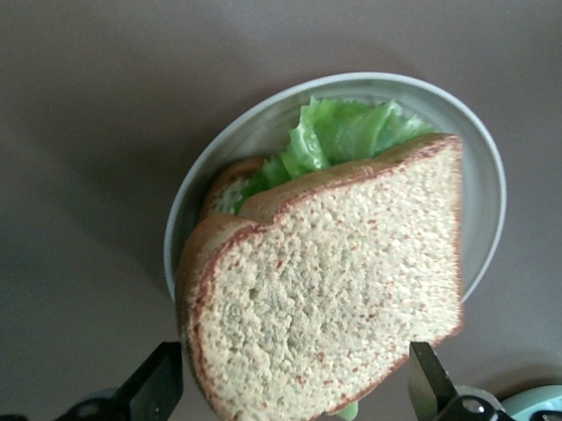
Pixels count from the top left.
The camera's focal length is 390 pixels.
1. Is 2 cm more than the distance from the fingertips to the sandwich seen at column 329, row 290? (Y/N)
N
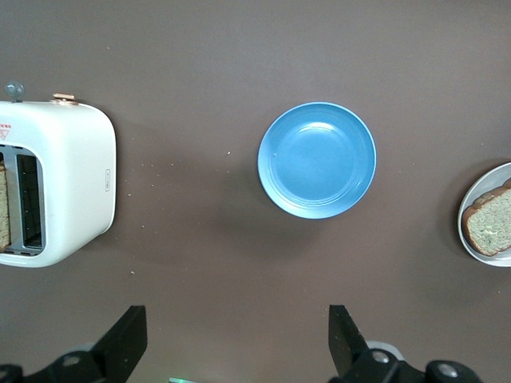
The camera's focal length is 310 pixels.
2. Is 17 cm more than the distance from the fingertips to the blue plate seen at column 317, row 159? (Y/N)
N
